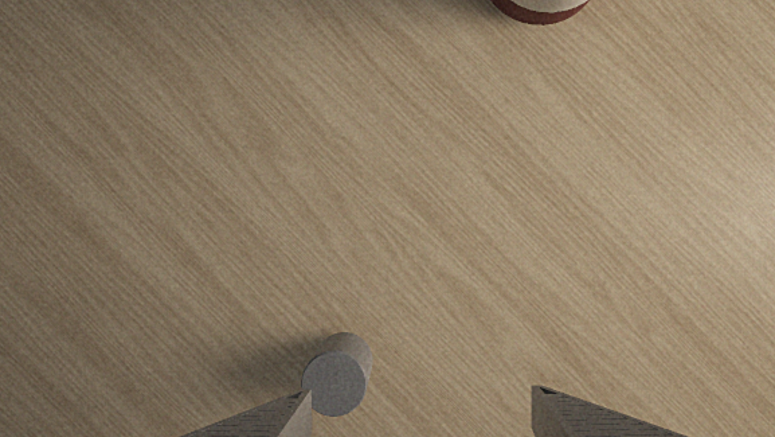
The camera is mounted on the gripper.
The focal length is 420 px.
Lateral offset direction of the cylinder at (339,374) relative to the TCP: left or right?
Left
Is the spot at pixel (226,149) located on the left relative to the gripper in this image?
Yes
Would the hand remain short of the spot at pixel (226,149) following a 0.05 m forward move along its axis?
Yes
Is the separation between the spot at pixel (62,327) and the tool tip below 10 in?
Yes
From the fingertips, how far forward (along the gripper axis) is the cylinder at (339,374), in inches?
~1.9 in
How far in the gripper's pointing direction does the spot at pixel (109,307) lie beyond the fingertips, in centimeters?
~7.8 cm
